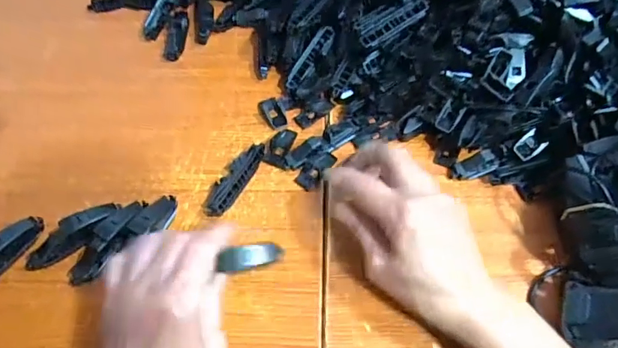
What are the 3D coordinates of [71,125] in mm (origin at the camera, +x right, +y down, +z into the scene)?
(-243, -49, 479)

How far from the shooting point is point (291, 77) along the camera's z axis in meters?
0.47

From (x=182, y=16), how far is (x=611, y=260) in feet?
1.59

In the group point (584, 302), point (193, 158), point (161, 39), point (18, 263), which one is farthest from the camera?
point (161, 39)

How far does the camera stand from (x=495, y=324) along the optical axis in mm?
300

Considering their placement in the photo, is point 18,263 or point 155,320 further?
point 18,263

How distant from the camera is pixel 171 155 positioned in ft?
1.47

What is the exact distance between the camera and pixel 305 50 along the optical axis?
0.48 metres

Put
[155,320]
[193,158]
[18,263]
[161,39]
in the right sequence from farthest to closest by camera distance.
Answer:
[161,39]
[193,158]
[18,263]
[155,320]

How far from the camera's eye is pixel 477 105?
16.69 inches

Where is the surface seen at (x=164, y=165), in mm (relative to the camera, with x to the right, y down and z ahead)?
(-137, -8, 444)

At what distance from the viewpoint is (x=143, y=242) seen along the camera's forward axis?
33.1 cm

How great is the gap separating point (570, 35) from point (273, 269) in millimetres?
329

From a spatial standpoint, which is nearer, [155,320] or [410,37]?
[155,320]

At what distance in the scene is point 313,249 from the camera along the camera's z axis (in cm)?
38.5

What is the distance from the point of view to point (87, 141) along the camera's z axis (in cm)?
46.8

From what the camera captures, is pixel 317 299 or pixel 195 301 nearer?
pixel 195 301

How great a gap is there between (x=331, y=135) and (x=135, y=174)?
0.612 ft

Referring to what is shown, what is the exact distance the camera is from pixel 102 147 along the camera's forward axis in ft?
1.52

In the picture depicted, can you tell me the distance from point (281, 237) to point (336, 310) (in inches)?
3.01

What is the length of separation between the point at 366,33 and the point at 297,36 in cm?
6.9

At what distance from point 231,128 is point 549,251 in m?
0.30

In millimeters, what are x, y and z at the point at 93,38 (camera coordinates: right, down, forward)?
(-259, -163, 563)
